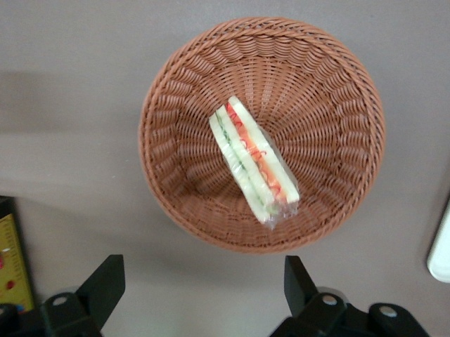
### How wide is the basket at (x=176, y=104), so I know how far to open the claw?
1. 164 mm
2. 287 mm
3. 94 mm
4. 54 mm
2

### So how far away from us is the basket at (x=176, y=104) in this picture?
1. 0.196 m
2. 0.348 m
2

